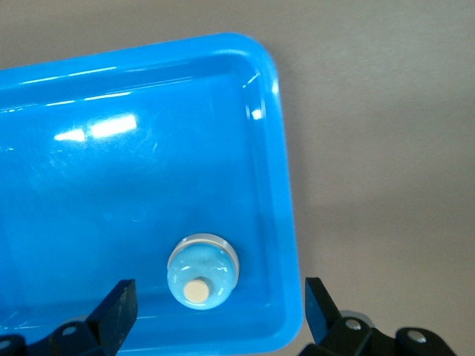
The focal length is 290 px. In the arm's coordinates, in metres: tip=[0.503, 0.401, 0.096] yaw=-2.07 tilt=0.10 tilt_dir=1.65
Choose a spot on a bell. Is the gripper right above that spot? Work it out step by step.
Bell: at (202, 271)
Going straight down, the gripper lands at: (235, 228)
Gap right in the image: about -0.023 m
Gap up in the image: about -0.022 m
Image right, in the arm's axes = (cos(yaw), sin(yaw)) = (cos(-2.07), sin(-2.07)) = (-0.479, -0.878)
Image up, in the arm's axes = (-sin(yaw), cos(yaw)) = (0.878, -0.479)
Move = gap right * image right + gap up * image up = -0.023 * (-0.479, -0.878) + (-0.022) * (0.878, -0.479) = (-0.008, 0.031) m
Goal = tip + move = (0.503, 0.401) + (-0.008, 0.031) = (0.495, 0.432) m
Length of the move = sqrt((-0.008)^2 + 0.031^2) = 0.032 m
Lined up (within 0.02 m)? 0.032 >= 0.02, so no
